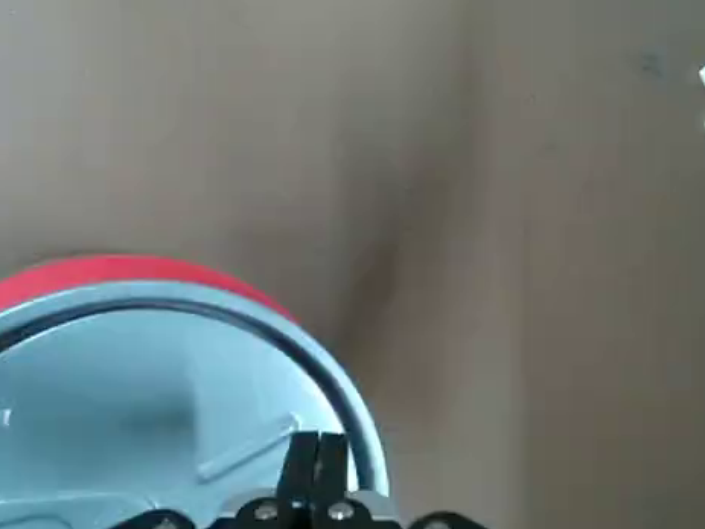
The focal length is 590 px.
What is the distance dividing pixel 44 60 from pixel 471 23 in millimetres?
315

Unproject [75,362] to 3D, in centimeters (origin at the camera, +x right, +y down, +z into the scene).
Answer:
(-7.6, 2.7, 16.1)

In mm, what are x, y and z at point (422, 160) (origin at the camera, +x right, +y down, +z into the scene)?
(54, -80, 456)

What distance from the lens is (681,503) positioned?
1.941ft

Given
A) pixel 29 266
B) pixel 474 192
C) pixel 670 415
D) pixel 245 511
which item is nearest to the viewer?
pixel 245 511

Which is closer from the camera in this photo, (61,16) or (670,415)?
(61,16)

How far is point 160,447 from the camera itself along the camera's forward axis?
0.561 feet

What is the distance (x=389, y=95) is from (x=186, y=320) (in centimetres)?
31.4

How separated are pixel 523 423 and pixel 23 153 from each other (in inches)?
16.55

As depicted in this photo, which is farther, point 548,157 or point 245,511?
point 548,157

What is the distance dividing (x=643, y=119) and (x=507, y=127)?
16.8 cm

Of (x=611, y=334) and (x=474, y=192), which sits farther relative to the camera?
(x=611, y=334)

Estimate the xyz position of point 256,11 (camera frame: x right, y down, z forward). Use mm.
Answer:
(-65, -170, 399)

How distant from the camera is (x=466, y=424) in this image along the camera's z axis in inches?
18.63

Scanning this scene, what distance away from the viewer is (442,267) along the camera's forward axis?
18.25 inches

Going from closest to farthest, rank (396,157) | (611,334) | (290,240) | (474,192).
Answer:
(290,240)
(396,157)
(474,192)
(611,334)

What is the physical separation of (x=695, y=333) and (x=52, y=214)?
0.59 metres

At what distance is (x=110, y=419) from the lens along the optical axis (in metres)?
0.17

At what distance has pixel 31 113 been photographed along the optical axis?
1.112ft

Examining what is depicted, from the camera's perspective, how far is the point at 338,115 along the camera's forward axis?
0.42m

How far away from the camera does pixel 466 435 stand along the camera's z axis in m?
0.47

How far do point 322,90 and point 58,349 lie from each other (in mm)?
304

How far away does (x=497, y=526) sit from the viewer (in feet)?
1.60
